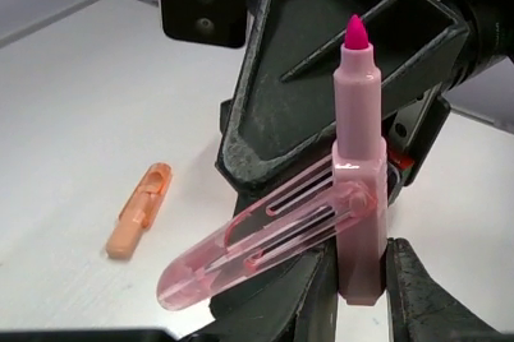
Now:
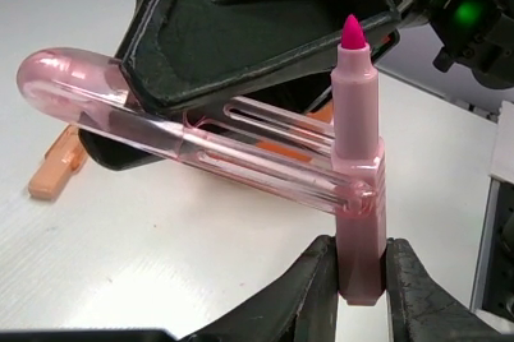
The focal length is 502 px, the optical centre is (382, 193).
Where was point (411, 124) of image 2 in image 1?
[461, 155]
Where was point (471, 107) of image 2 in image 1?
out of view
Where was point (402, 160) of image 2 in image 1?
[454, 194]
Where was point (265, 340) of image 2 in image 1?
on the gripper
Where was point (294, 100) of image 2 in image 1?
moved
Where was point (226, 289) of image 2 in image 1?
hidden
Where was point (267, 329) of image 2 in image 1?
on the gripper
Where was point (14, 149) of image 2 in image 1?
[92, 212]
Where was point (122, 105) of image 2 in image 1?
moved
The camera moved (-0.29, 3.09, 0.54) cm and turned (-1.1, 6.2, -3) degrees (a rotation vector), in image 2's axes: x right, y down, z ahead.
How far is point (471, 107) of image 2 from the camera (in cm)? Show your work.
In image 1: out of view, so can't triangulate
Estimated depth ≈ 76.3 cm
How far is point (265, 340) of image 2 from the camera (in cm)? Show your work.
In image 1: it moves with the camera, so can't triangulate
Estimated depth ≈ 7.2 cm
